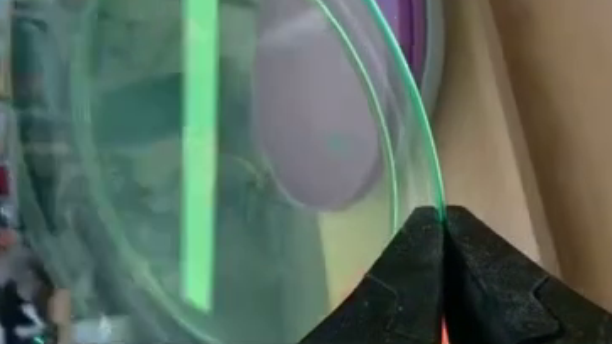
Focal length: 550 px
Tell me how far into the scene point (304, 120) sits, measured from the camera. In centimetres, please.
Point (304, 120) sits about 19.0 cm away.
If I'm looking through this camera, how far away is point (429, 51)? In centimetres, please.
Point (429, 51) sits about 24.6 cm away.
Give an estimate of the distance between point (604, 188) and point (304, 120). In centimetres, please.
That's roughly 16.1 cm.
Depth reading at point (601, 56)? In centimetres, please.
Roughly 24.9 cm from the viewpoint.
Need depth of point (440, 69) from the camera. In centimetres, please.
25.6 cm or so.
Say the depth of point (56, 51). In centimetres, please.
Estimated at 18.4 cm.
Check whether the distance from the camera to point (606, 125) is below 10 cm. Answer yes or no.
no
